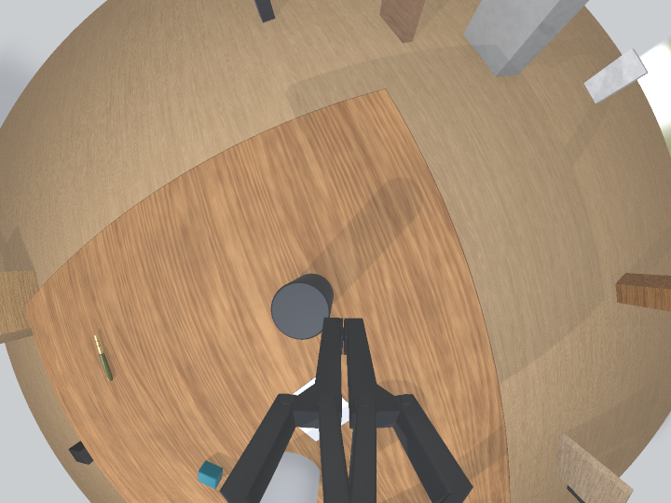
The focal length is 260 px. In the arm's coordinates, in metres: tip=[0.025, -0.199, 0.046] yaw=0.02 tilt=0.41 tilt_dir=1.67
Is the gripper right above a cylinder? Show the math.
Cylinder: at (302, 306)
Spot straight below the gripper: (342, 295)
Error right in the image ≈ -0.027 m
Error up in the image ≈ 0.003 m
Image right, in the arm's axes = (cos(yaw), sin(yaw)) = (cos(0.02), sin(0.02)) = (1.000, 0.020)
Image up, in the arm's axes = (-sin(yaw), cos(yaw)) = (-0.020, 1.000)
Move = error right × image right + error up × image up = -0.027 × (1.000, 0.020) + 0.003 × (-0.020, 1.000) = (-0.027, 0.002) m
New position = tip + move = (0.025, -0.199) + (-0.027, 0.002) = (-0.002, -0.197) m
Length of the move = √((-0.027)² + 0.002²) = 0.027 m
Lined up (within 0.02 m)? 0.027 ≥ 0.02, so no
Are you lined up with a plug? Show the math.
Plug: at (103, 360)
Spot straight below the gripper: (342, 295)
Error right in the image ≈ -0.336 m
Error up in the image ≈ -0.124 m
Image right, in the arm's axes = (cos(yaw), sin(yaw)) = (cos(0.02), sin(0.02)) = (1.000, 0.020)
Image up, in the arm's axes = (-sin(yaw), cos(yaw)) = (-0.020, 1.000)
Move = error right × image right + error up × image up = -0.336 × (1.000, 0.020) + (-0.124) × (-0.020, 1.000) = (-0.334, -0.131) m
New position = tip + move = (0.025, -0.199) + (-0.334, -0.131) = (-0.309, -0.330) m
Length of the move = √((-0.334)² + (-0.131)²) = 0.359 m
Lined up (within 0.02 m)? 0.359 ≥ 0.02, so no
